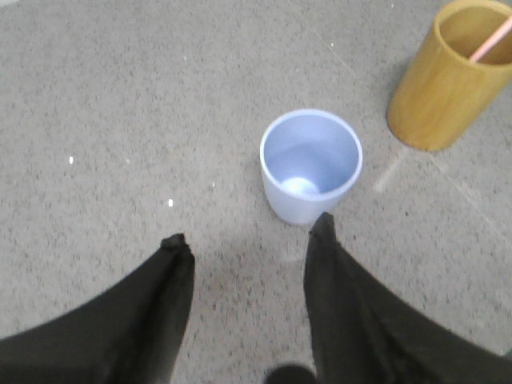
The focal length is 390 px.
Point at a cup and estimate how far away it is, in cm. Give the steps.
Location: (445, 90)
Opposite edges: (417, 53), (496, 95)
Size in the image = sqrt((496 - 417)^2 + (95 - 53)^2) = 89 px
True size: about 7.3 cm
Depth = focal length * true size / size in the image = 390 * 7.3 / 89 = 32.0 cm
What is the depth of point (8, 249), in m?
0.377
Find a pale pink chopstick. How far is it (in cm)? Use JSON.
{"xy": [488, 47], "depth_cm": 34.3}
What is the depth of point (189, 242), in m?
0.377
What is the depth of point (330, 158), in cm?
34.7
